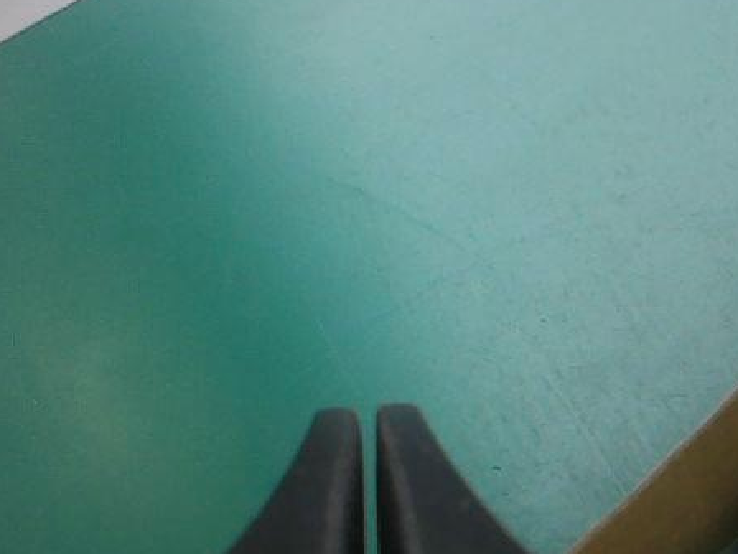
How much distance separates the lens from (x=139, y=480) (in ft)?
1.355

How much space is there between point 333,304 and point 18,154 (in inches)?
9.41

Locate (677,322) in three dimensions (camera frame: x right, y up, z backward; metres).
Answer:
(0.144, -0.021, -0.386)

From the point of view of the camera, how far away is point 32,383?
0.447 metres

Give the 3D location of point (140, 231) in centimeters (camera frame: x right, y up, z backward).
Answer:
(-13.2, 2.6, -47.1)

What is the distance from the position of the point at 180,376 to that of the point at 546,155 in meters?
0.226

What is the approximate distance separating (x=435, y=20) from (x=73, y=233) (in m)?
0.250

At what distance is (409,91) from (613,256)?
0.151 metres

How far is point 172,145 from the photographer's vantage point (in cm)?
49.0

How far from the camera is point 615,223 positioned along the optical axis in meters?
0.411

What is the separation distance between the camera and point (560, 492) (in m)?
0.369

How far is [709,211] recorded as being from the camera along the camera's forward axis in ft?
1.320

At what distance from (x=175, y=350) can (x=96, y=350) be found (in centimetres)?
4.7

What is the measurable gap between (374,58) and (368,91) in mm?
24

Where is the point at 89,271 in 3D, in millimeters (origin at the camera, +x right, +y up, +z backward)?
(-161, 3, -468)

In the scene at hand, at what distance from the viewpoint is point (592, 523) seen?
0.361 meters

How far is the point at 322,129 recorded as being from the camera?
0.471m

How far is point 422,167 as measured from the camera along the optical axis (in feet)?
1.467
